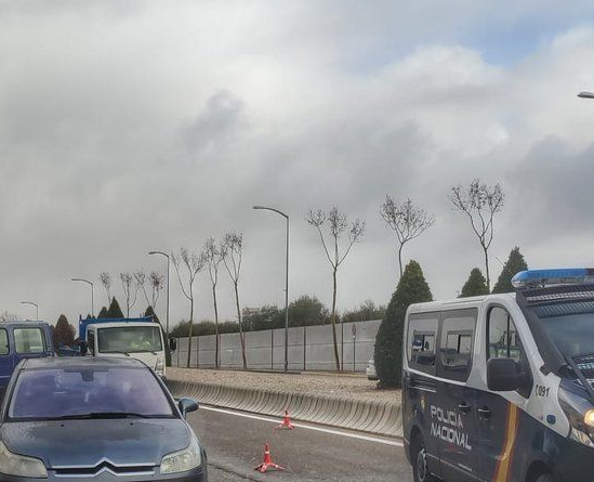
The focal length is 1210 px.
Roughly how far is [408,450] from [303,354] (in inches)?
2203

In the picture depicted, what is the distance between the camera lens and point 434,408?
10868 mm

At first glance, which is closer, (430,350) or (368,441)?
(430,350)

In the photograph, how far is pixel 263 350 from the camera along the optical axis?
7568cm

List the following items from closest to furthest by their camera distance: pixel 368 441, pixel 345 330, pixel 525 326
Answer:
1. pixel 525 326
2. pixel 368 441
3. pixel 345 330

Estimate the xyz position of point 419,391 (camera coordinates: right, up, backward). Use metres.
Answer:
(1.16, -1.43, -11.42)

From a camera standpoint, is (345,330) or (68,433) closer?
(68,433)

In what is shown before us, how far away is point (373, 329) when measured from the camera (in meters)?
56.0

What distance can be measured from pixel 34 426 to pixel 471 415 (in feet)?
11.8

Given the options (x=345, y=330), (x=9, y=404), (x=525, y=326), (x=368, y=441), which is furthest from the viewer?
(x=345, y=330)

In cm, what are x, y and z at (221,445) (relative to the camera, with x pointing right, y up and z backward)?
(-119, -324, -1922)

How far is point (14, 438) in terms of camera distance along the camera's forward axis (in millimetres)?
9813

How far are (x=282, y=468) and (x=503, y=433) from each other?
684 centimetres

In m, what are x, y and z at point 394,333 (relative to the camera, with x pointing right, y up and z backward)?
(2.87, -2.72, -35.63)

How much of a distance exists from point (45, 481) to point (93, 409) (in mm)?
1375

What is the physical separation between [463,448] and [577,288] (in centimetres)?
177

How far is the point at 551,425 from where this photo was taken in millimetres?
7805

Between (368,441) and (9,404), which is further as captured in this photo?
(368,441)

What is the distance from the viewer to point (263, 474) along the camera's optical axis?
1464cm

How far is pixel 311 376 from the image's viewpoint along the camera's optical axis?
55687 mm

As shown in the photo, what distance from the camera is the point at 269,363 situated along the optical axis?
74.0 m

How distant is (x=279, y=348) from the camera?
72.6 metres

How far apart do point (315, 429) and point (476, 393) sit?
538 inches
